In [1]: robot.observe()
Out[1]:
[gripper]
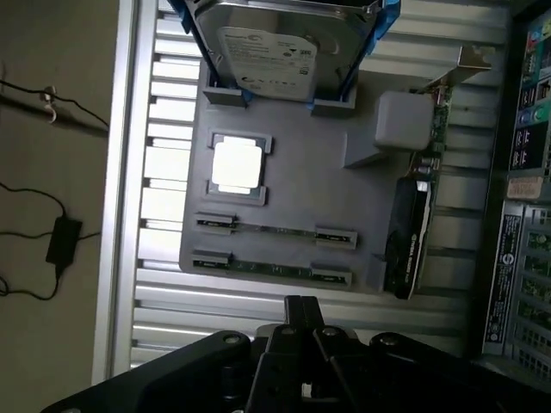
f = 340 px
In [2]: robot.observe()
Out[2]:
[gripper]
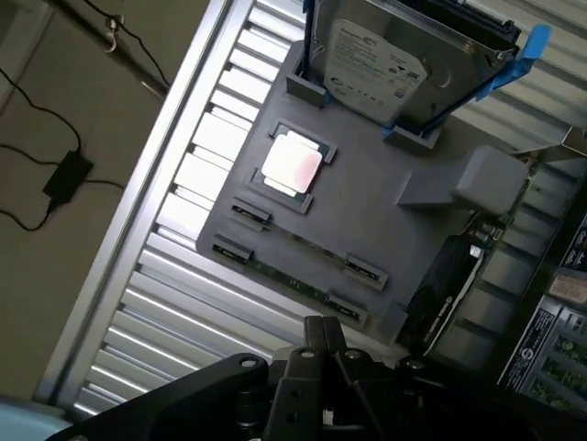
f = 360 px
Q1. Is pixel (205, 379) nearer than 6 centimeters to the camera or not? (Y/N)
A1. N

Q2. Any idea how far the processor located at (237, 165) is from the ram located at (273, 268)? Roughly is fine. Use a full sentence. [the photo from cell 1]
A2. The vector from the processor located at (237, 165) to the ram located at (273, 268) has a length of 10 centimeters.

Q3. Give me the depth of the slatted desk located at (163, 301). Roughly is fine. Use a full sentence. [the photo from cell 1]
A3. The depth of the slatted desk located at (163, 301) is 34 centimeters.

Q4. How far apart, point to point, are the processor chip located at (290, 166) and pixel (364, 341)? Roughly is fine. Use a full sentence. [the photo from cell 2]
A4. The estimated distance from pixel (364, 341) to the processor chip located at (290, 166) is 17 centimeters.

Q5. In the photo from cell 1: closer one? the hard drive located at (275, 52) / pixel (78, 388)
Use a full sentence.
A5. Depth-wise, of the hard drive located at (275, 52) and pixel (78, 388), the nearer is the hard drive located at (275, 52).

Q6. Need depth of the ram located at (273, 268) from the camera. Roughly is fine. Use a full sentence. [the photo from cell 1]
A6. The ram located at (273, 268) sits 32 centimeters from the camera.

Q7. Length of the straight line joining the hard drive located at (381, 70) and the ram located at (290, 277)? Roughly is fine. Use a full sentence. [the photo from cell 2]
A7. A string stretched from the hard drive located at (381, 70) to the ram located at (290, 277) would measure 18 centimeters.

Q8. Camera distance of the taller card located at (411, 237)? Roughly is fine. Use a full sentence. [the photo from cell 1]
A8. The taller card located at (411, 237) sits 25 centimeters from the camera.

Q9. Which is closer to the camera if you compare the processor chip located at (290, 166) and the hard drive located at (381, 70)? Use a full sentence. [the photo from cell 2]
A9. Measured from the camera, the closer of the processor chip located at (290, 166) and the hard drive located at (381, 70) is the hard drive.

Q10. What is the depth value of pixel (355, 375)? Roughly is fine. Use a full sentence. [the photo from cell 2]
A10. Pixel (355, 375) lies at roughly 10 centimeters from the camera.

